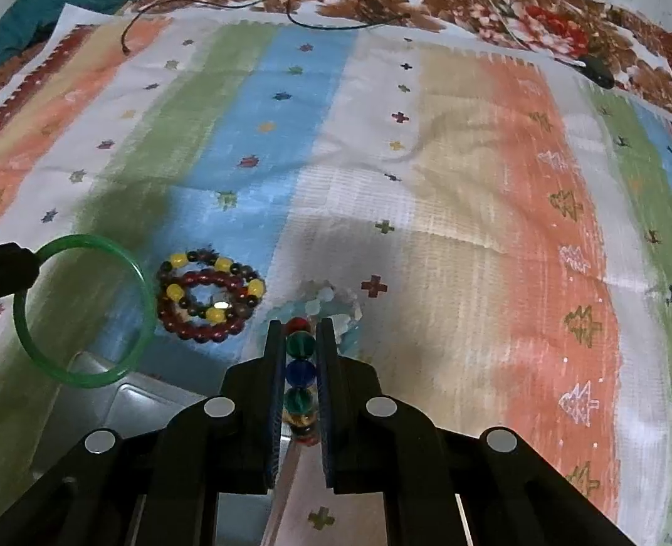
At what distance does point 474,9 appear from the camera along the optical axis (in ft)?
1.873

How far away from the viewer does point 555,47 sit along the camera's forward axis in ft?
1.781

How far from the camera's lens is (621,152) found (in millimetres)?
412

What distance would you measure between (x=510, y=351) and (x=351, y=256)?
149 mm

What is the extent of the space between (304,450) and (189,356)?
0.355ft

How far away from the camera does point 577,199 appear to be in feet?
1.171

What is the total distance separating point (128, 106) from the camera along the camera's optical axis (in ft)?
1.359

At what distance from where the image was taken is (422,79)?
17.91 inches

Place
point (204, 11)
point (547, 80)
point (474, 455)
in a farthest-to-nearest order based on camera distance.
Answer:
point (204, 11)
point (547, 80)
point (474, 455)

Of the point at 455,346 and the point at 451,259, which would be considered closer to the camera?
the point at 455,346

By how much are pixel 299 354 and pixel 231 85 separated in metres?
0.427

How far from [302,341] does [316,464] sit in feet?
0.486

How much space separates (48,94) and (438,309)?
63.9 centimetres

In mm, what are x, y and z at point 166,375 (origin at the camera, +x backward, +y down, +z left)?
(-258, 77, 123)

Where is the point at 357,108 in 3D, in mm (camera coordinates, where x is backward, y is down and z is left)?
(-415, -188, -26)

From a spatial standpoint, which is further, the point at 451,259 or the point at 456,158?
the point at 456,158

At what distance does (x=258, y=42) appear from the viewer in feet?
1.625

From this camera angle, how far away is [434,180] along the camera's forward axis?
35.4cm

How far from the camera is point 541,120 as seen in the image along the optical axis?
0.426m

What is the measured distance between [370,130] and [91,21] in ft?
2.229

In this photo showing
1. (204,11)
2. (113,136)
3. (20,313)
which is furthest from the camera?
(204,11)

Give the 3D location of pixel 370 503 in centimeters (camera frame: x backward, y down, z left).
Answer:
(-21.5, 14.8, -2.5)
